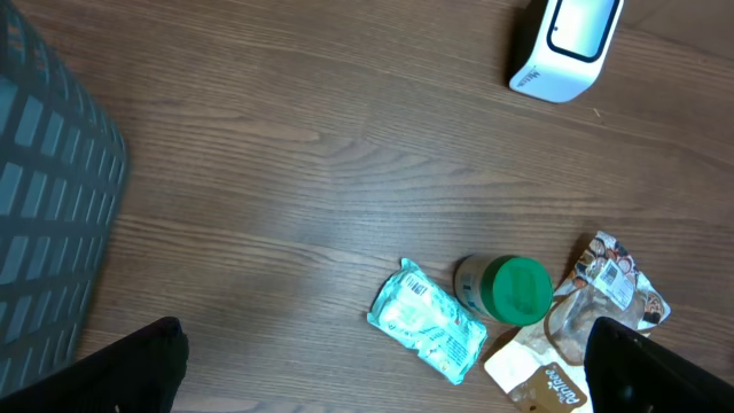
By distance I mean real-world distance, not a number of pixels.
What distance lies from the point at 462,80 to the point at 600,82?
0.673ft

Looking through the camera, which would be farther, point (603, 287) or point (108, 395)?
point (603, 287)

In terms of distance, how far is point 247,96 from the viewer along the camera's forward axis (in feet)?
1.315

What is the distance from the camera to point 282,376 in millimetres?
379

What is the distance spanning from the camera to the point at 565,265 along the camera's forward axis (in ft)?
1.514

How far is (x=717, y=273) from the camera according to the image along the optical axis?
51.1cm

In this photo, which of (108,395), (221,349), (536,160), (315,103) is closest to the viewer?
(108,395)

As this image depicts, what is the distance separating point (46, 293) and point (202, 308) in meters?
0.131

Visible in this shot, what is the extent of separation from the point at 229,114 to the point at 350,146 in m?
0.133

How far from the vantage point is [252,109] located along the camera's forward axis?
1.314ft

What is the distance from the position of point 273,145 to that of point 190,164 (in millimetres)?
86

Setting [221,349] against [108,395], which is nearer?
[108,395]

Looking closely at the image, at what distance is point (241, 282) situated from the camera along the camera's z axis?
38.0 centimetres

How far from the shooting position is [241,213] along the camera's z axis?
1.269 ft

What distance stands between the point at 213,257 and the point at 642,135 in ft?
1.874

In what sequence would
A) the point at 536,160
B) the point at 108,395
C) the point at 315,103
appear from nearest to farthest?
the point at 108,395 < the point at 315,103 < the point at 536,160

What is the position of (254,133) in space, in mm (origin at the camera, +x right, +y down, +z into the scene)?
(-123, -80, 398)

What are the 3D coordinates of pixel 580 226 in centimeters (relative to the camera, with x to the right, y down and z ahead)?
(27.0, 2.4, 47.2)

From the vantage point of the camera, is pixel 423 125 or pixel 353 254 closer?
pixel 353 254

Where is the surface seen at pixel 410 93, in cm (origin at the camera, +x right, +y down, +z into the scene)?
(4.9, -13.6, 44.1)

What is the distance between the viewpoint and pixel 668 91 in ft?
1.727

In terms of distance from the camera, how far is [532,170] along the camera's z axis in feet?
1.527

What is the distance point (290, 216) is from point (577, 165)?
36.9 centimetres
